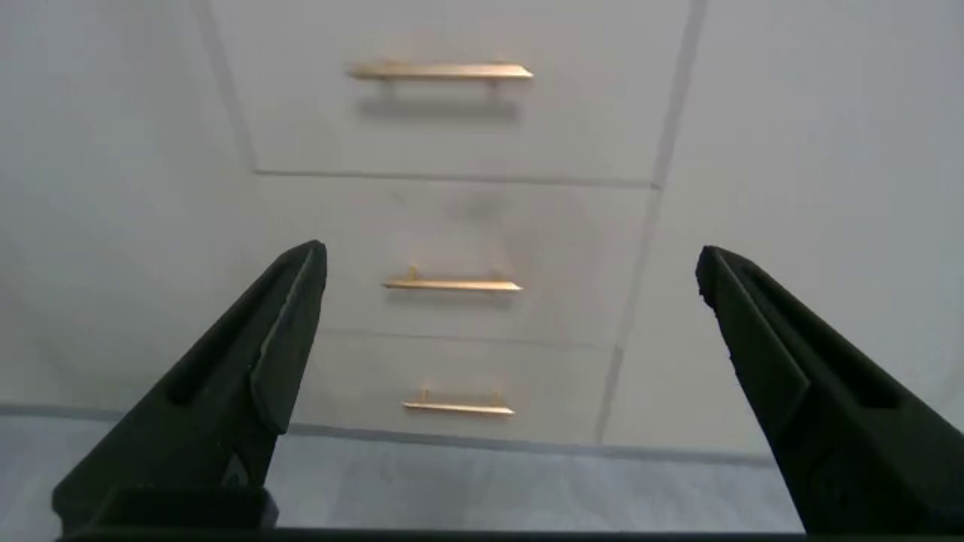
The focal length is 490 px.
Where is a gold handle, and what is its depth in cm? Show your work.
Location: (372, 70)
Edges: (348, 69), (529, 71)
Apparent size = √((529 - 348)² + (71 - 69)²) = 181 px
Physical size ≈ 15.3 cm
Depth = focal length · physical size / apparent size = 490 · 15.3 / 181 = 41.4 cm
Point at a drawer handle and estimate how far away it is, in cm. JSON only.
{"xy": [497, 408], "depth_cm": 71.4}
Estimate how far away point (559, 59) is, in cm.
40.2
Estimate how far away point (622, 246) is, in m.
0.516
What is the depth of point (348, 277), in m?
0.572
